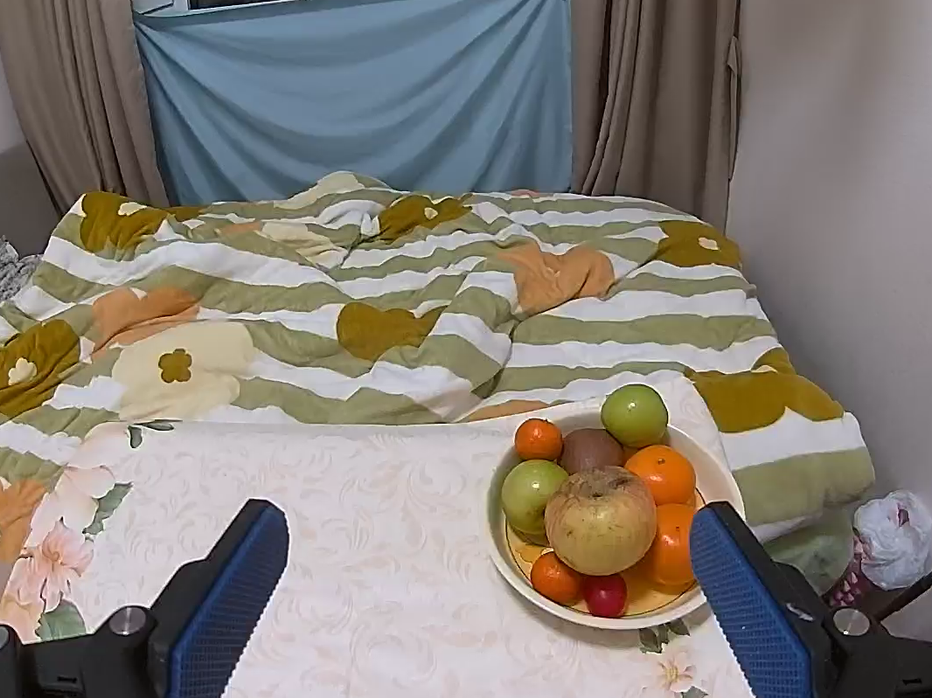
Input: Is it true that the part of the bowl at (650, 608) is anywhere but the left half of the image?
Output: yes
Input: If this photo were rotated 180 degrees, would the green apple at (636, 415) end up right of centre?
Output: no
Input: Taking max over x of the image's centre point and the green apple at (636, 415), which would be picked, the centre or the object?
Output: the object
